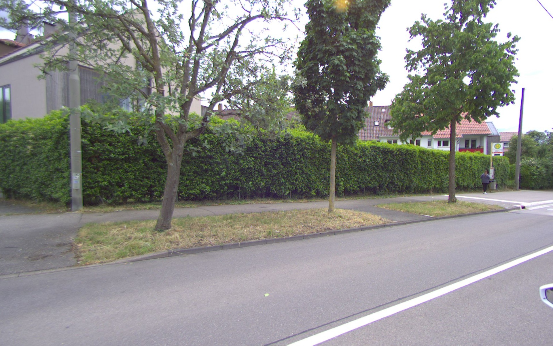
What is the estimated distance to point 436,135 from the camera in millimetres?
37414

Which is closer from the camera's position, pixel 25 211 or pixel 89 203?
pixel 25 211

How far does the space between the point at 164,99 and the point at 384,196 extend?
1247 cm

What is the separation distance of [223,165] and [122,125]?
19.6 feet

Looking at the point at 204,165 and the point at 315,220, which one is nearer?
the point at 315,220

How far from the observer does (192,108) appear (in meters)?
10.4

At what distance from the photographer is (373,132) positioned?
40.2 metres

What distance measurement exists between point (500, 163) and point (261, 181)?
81.9ft

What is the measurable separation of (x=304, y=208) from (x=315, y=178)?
3917mm

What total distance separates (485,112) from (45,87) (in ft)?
73.1

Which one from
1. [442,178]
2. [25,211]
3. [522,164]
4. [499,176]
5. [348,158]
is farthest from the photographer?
[522,164]

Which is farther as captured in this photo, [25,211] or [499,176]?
[499,176]

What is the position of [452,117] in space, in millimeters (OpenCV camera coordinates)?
(8207, -2614, 13389)

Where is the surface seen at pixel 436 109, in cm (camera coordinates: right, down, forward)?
(701, -279, 1262)

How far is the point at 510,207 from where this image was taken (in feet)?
44.1

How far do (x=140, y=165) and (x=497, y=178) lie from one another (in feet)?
96.5

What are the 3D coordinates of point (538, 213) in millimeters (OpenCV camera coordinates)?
(10616, 1490, 11588)

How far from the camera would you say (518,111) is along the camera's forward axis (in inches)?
1045

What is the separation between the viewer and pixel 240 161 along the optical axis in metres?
11.2

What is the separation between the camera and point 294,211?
892 cm

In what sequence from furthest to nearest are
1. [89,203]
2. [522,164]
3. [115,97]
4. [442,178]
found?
[522,164] → [442,178] → [89,203] → [115,97]

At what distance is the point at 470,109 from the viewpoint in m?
13.0

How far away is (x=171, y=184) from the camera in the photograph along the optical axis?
6.02m
